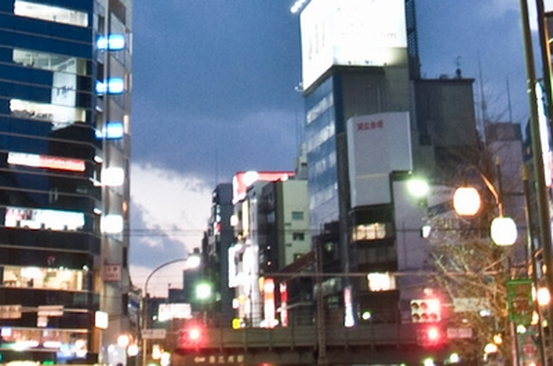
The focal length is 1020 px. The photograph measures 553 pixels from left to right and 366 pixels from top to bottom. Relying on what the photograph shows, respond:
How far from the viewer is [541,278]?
40.9m

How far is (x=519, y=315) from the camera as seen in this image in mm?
27681

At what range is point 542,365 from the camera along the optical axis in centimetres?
3122

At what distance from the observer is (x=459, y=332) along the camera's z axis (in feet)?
229

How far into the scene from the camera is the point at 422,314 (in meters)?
71.9

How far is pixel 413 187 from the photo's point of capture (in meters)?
33.1

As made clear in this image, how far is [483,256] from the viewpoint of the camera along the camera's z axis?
43704mm
